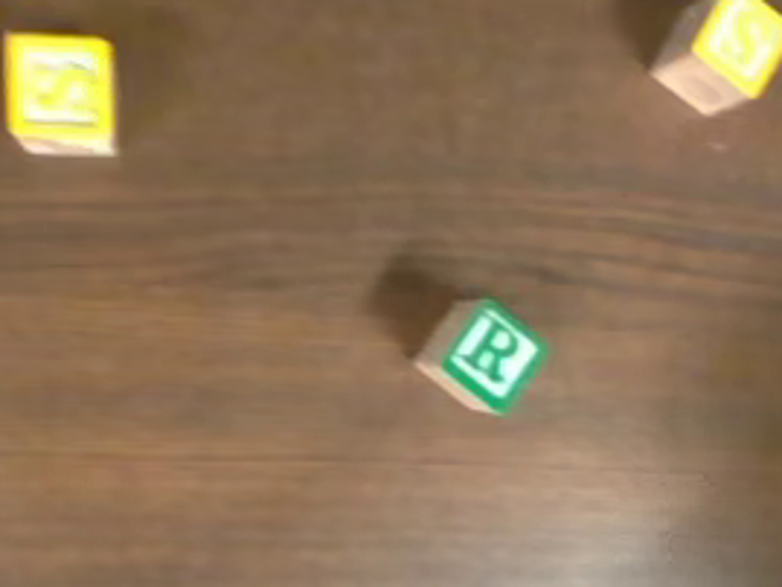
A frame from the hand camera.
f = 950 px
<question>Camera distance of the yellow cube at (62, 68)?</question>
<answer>0.293m</answer>
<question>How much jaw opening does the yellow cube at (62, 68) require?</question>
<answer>0.033m</answer>
